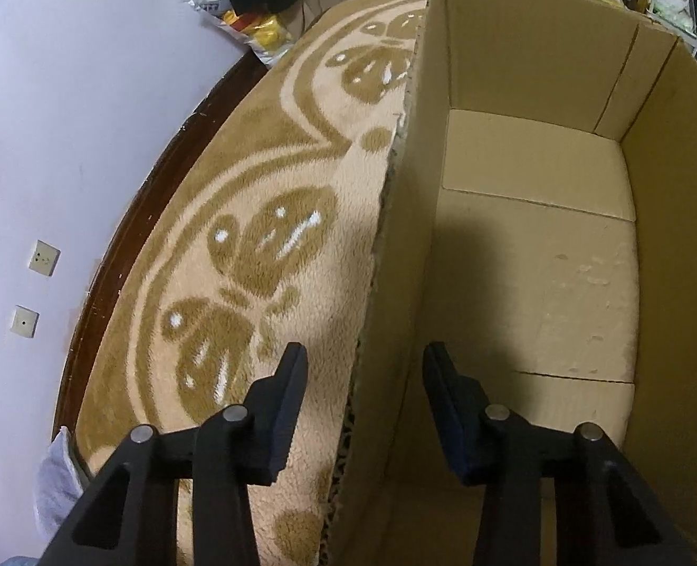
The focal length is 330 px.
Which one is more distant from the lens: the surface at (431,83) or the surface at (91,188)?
surface at (91,188)
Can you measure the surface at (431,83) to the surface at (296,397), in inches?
5.0
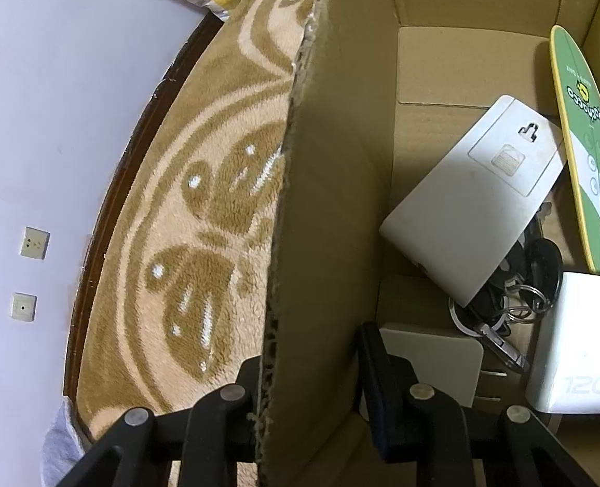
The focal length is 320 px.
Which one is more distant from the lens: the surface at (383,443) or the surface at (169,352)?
surface at (169,352)
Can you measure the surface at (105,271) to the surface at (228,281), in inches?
6.7
